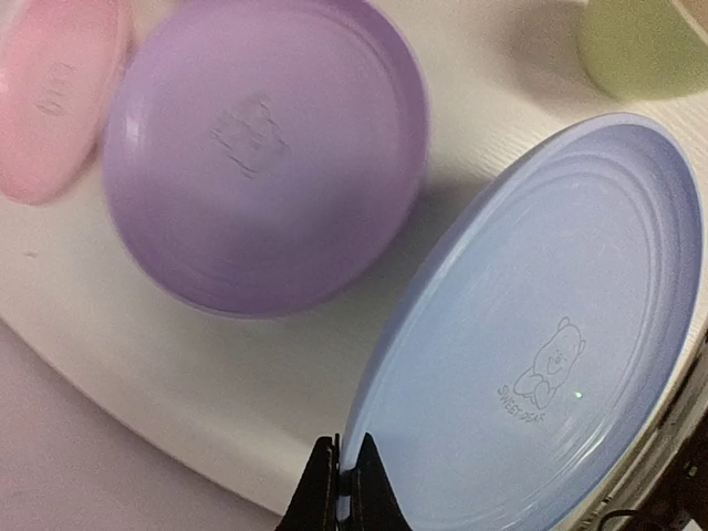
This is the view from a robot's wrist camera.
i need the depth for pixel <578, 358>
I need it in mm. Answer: 135
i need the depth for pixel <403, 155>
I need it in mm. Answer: 198
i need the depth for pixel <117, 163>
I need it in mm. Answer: 219
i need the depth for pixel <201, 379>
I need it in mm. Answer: 236
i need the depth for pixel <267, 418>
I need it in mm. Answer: 232
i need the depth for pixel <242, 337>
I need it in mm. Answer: 227
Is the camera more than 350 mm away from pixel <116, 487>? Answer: No
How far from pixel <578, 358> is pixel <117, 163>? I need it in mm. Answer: 287
